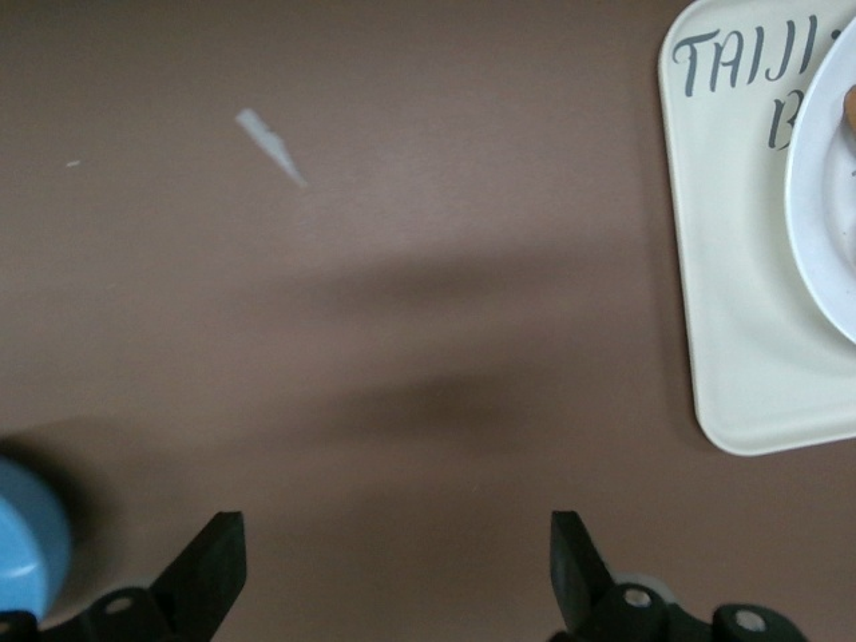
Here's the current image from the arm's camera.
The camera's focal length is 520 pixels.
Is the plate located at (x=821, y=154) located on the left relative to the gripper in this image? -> No.
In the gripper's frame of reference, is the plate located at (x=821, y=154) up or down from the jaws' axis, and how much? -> 14.8 cm up.
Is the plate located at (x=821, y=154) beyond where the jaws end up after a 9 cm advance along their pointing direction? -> Yes.
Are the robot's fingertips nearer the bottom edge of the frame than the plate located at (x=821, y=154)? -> Yes.
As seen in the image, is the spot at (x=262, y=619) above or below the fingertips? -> Below.
